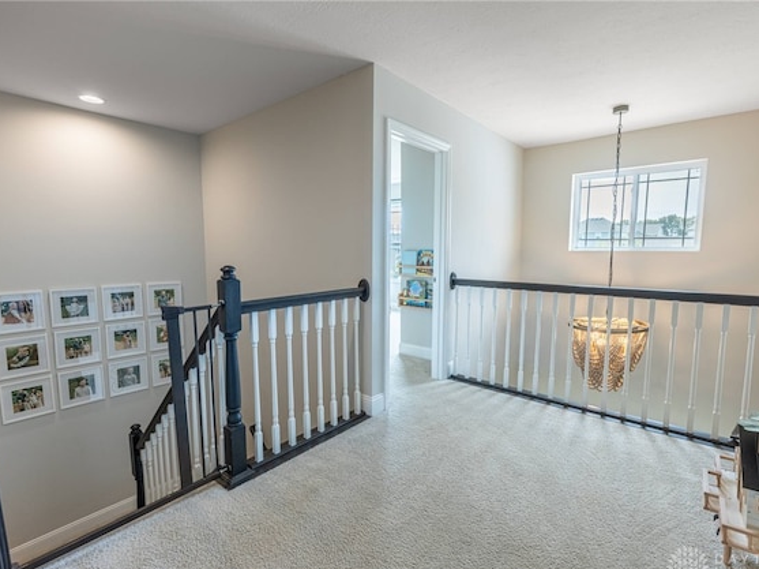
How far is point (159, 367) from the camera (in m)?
3.965
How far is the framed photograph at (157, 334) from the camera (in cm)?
393.8
